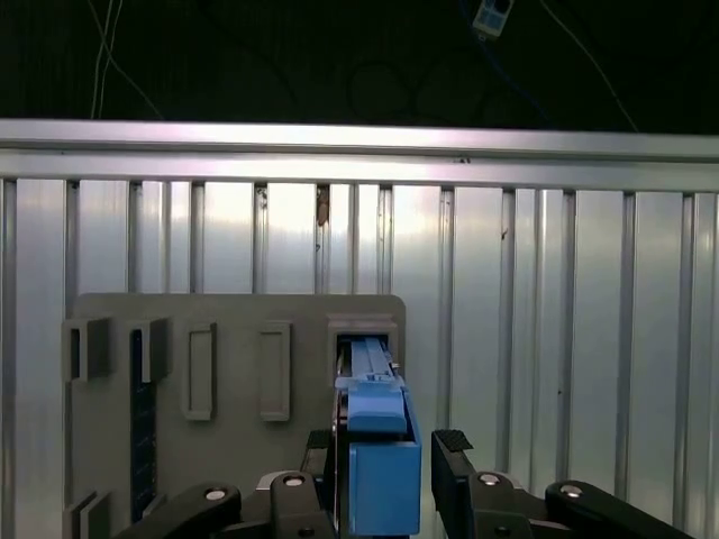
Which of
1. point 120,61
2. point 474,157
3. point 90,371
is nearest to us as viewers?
point 90,371

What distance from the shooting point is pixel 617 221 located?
29.0cm

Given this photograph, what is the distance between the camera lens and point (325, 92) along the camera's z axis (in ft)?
3.643

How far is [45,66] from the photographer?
110.1 cm

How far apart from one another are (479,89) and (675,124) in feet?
1.729

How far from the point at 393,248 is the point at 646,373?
7.37 inches

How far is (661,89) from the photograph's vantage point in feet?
3.744

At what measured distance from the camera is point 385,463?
12.6cm

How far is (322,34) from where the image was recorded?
1.107 m

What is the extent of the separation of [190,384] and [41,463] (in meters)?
0.119

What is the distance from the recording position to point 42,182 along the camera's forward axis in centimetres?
28.1

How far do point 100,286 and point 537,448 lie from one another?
30.3cm

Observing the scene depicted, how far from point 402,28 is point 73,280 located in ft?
3.533

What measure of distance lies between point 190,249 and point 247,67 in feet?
3.199

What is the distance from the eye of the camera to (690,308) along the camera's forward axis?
293 millimetres

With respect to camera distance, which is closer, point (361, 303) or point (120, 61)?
point (361, 303)

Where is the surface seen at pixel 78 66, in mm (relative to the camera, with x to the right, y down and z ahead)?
(-696, -520, 1101)

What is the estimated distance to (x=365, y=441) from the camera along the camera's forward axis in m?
0.128

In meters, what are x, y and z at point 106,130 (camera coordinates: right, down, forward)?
(-0.159, -0.092, 0.281)

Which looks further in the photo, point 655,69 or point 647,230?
point 655,69

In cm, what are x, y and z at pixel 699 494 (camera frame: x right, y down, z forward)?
(22.8, 14.6, 29.4)

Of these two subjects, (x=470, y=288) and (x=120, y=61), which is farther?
(x=120, y=61)

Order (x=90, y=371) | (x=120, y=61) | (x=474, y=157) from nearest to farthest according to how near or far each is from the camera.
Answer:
(x=90, y=371)
(x=474, y=157)
(x=120, y=61)
